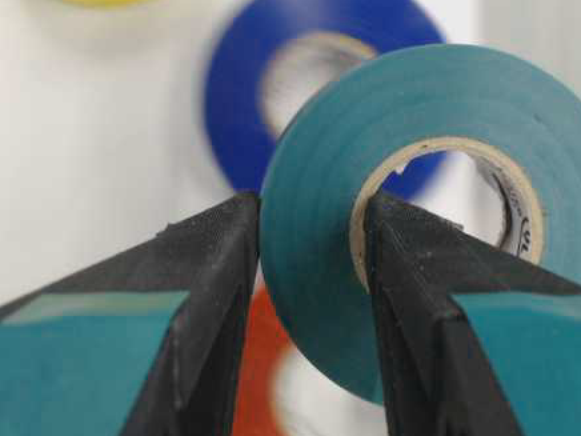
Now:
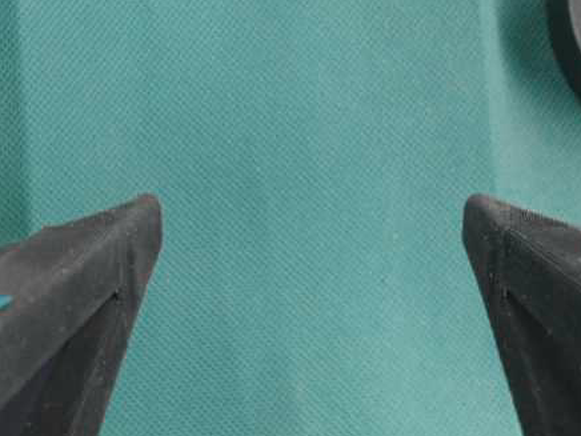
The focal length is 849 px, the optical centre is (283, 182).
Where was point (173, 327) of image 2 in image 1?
out of view
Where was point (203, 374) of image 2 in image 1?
out of view
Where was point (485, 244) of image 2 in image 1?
on the gripper
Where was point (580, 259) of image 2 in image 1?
on the gripper
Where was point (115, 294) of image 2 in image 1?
on the gripper
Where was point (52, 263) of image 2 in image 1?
on the gripper
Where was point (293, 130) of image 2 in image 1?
out of view
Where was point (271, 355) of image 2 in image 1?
out of view
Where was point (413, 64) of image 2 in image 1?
out of view
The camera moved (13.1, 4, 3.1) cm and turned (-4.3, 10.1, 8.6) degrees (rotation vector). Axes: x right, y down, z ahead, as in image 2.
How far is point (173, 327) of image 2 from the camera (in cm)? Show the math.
Same point in image 1: out of view, so can't triangulate
Depth by eye ≈ 21.4 cm
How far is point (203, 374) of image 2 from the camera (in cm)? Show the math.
Same point in image 1: out of view, so can't triangulate
Depth by eye ≈ 21.4 cm
